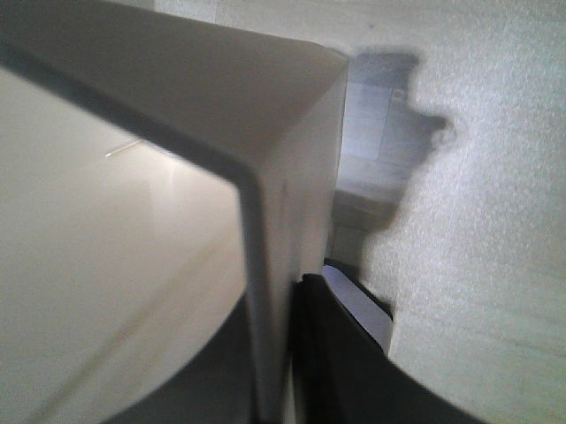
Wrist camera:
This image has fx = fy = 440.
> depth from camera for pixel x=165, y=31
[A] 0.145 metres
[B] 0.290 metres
[A] 0.145 metres
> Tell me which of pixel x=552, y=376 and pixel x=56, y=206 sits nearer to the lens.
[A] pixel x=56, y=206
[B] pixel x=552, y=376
[A] pixel x=56, y=206
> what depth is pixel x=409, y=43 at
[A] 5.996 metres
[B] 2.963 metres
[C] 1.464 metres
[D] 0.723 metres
[D] 0.723 metres
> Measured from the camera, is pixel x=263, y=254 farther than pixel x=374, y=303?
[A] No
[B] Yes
[A] No
